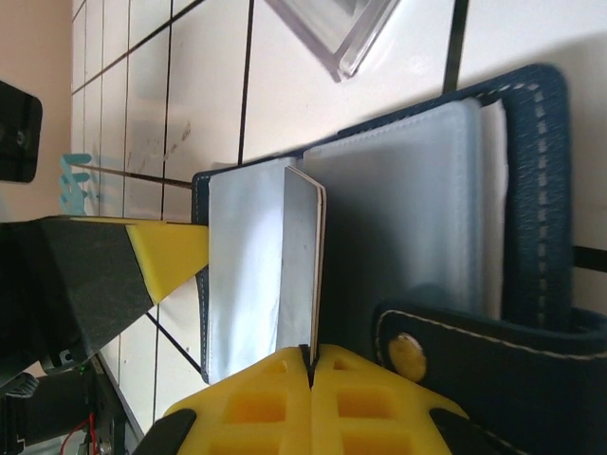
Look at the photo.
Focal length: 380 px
Could you tell me the side and height adjustment to line the gripper up with the card at (306,275) in inches?
Left: 0.0 inches and up: 1.0 inches
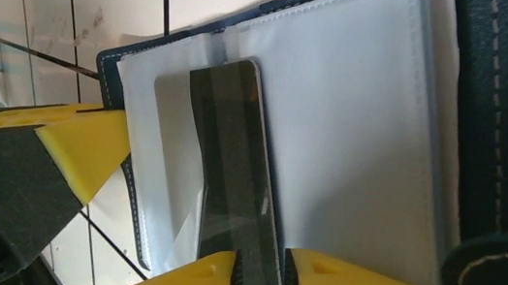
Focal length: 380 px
Could you tell me the side and height adjustment to line the gripper up with the dark card at (232,144) in inches?
Left: 0.4 inches and up: 0.7 inches
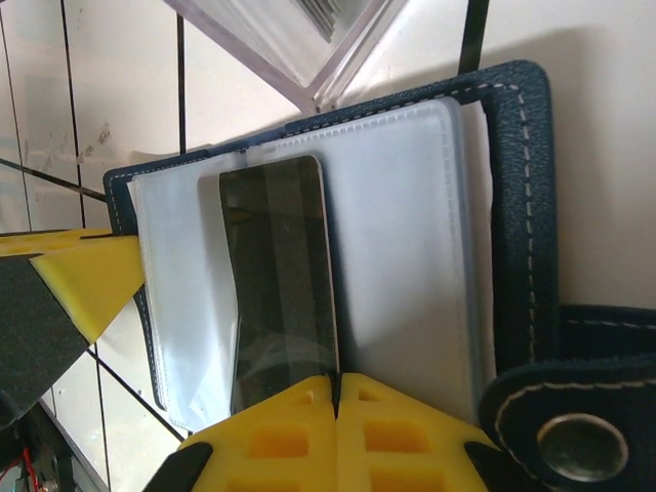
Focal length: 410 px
Could you tell me the side and height adjustment to line the gripper up with the dark credit card at (277,277) in inches?
Left: 0.6 inches and up: 0.8 inches
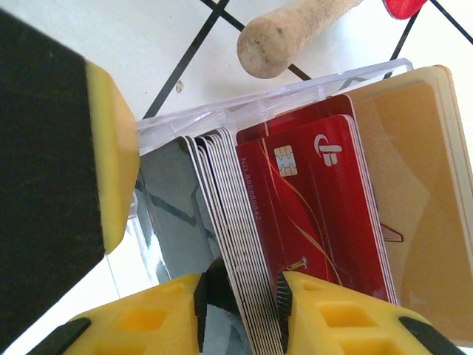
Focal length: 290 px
Could you tell me the side and height adjustment to line the gripper up with the credit cards at (310,214) in inches?
Right: 0.9 inches and up: 0.7 inches
